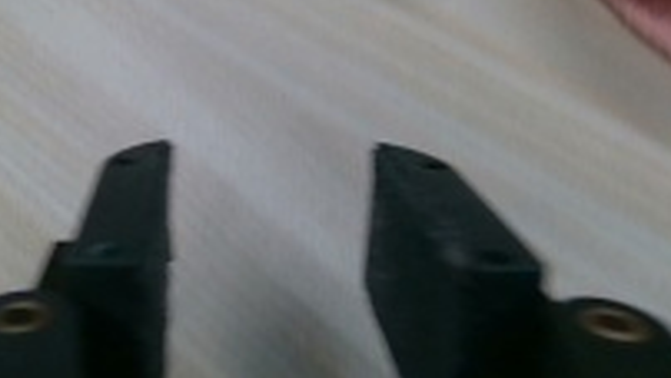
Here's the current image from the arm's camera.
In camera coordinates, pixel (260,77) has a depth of 15.3 centimetres.
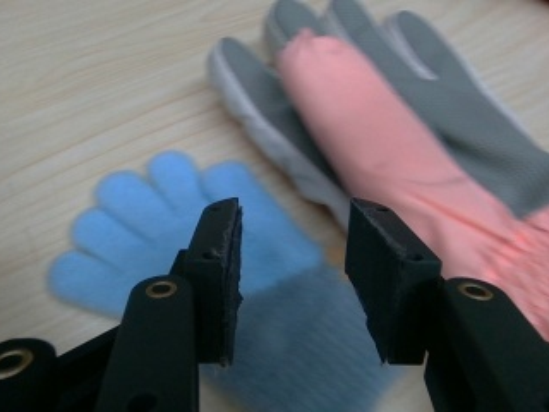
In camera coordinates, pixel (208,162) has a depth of 17.3 centimetres.
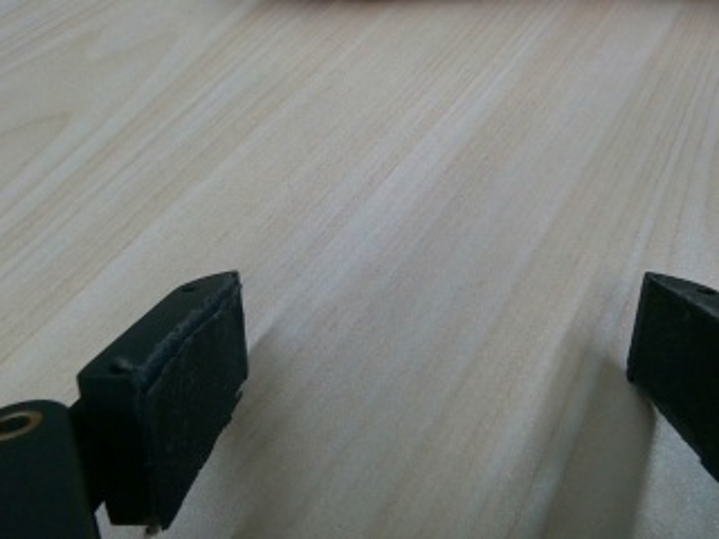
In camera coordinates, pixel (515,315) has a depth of 10.9 centimetres.
